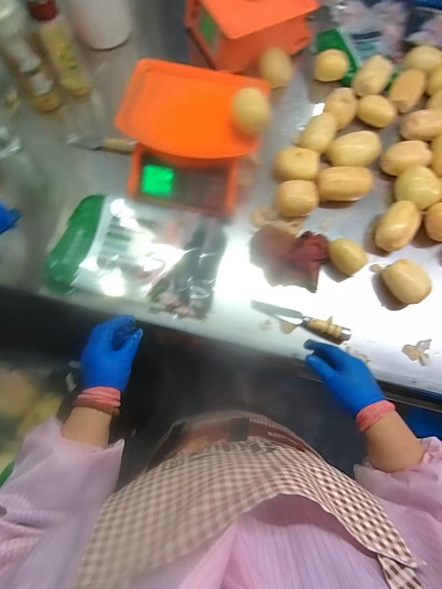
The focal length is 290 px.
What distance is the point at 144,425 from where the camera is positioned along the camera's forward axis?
1.10 meters

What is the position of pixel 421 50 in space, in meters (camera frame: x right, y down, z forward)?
(0.501, -0.609, 0.728)

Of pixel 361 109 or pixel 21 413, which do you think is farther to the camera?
pixel 361 109

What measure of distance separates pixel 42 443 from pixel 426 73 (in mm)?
1098

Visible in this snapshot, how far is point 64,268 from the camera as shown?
0.59 m

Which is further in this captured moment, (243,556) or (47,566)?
(47,566)

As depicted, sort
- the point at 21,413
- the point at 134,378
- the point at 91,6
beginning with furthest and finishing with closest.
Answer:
the point at 134,378
the point at 91,6
the point at 21,413

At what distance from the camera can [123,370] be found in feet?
1.46

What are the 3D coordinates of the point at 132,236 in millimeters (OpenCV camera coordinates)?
(-193, -127, 636)

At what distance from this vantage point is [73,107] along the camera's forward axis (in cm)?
77.4

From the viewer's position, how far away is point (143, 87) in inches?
22.72

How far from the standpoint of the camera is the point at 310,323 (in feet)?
1.96

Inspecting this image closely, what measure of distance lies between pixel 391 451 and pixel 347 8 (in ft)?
3.57

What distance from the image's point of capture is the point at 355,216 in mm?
710

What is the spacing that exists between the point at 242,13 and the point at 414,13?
1.657ft

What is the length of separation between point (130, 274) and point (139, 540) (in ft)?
1.54

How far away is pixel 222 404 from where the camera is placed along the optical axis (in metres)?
1.13

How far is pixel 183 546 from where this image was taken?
0.626 feet

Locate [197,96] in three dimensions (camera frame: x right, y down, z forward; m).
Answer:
(-0.047, -0.386, 0.571)

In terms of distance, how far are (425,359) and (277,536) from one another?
0.54m

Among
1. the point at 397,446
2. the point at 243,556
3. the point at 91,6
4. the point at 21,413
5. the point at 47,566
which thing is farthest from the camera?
the point at 91,6

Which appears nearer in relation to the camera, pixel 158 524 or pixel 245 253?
pixel 158 524

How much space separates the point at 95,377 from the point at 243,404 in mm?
794
